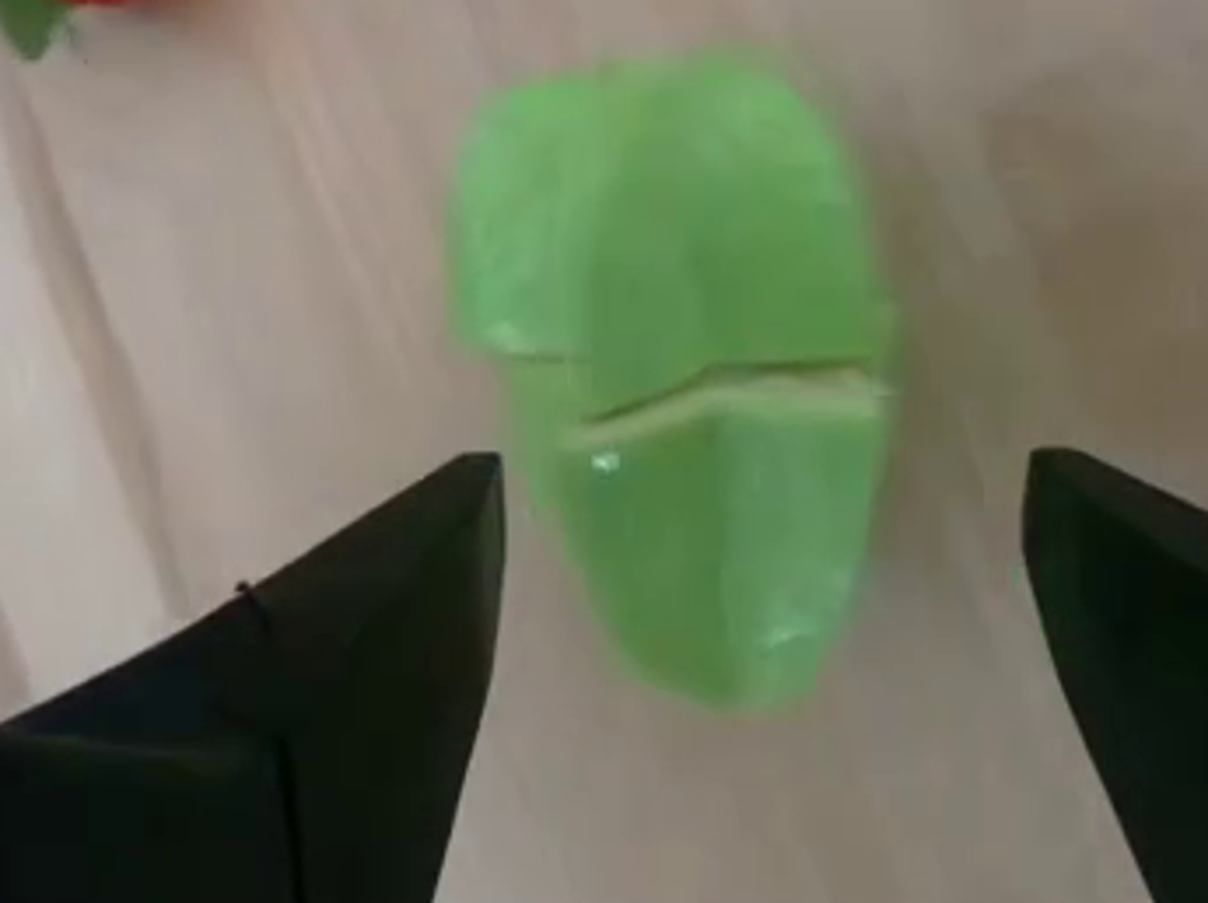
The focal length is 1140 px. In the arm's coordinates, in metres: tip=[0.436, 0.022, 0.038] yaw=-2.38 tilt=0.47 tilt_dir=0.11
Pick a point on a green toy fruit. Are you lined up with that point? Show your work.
Green toy fruit: pixel (667, 369)
Where the gripper would land: (766, 492)
Gap right in the image ≈ -0.010 m
Gap up in the image ≈ 0.012 m
Image right, in the arm's axes = (cos(yaw), sin(yaw)) = (cos(-2.38), sin(-2.38)) = (-0.724, -0.690)
Image up, in the arm's axes = (-sin(yaw), cos(yaw)) = (0.690, -0.724)
Move = gap right × image right + gap up × image up = -0.010 × (-0.724, -0.690) + 0.012 × (0.690, -0.724) = (0.016, -0.002) m
Goal = tip + move = (0.436, 0.022) + (0.016, -0.002) = (0.452, 0.020) m
Distance to move = √(0.016² + (-0.002)²) = 0.016 m
Lined up (within 0.02 m)? 0.016 < 0.02, so yes
